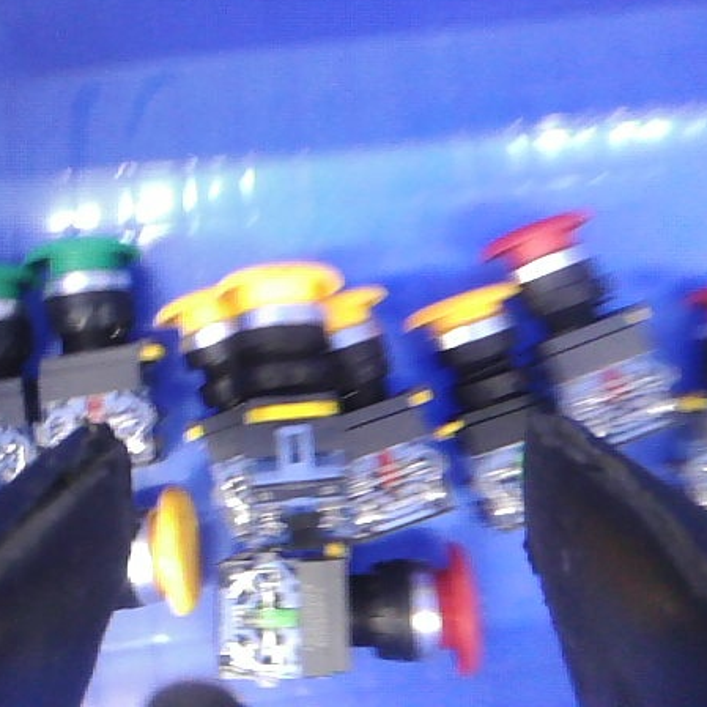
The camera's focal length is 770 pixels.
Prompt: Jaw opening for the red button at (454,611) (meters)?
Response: roughly 0.013m

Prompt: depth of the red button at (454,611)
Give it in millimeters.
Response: roughly 229mm

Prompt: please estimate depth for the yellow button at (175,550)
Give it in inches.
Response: roughly 9.1in

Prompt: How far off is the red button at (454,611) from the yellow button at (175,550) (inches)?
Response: roughly 3.3in

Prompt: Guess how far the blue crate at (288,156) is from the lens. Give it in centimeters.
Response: roughly 29.4cm

